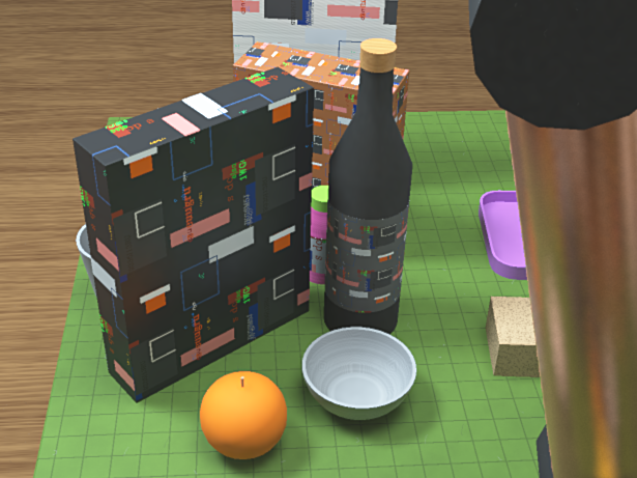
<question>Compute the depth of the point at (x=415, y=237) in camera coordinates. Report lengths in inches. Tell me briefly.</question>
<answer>42.2 inches.</answer>
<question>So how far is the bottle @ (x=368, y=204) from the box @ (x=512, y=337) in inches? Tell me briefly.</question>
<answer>About 7.5 inches apart.</answer>
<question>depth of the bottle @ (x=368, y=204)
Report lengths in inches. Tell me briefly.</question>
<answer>About 32.7 inches.</answer>
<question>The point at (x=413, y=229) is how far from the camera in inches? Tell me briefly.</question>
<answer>Somewhere near 42.8 inches.</answer>
